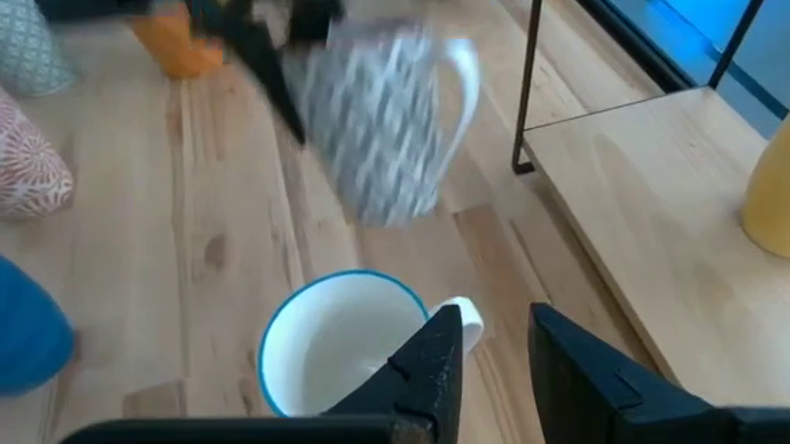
### Do we move right or left to line up with the black frame post at (526,91)?
A) left
B) right
B

### To point my fingers straight at the black frame post at (526,91), up or down in my image?
A) up
B) down
A

### Along the tool's pointing axis, how far past the tip is the black frame post at (526,91)?
A) 83.5 centimetres
B) 27.2 centimetres
C) 47.6 centimetres
B

